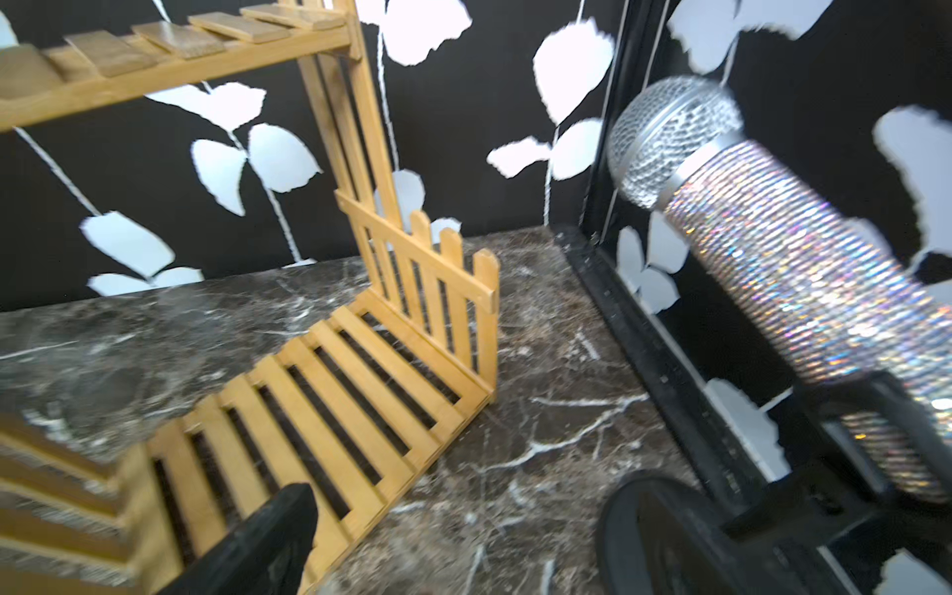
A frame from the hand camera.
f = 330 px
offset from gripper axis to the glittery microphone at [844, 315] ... Right by 11.9 cm, up by 3.8 cm.
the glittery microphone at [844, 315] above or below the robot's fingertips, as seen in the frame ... Above.
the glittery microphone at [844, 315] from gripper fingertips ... 12.9 cm.
